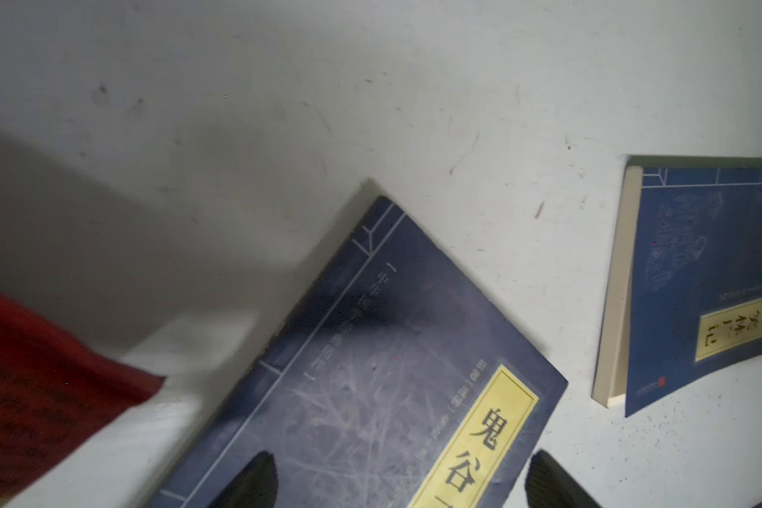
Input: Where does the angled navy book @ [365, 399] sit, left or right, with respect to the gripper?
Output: Left.
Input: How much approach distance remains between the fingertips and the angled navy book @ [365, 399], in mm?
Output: 32 mm.
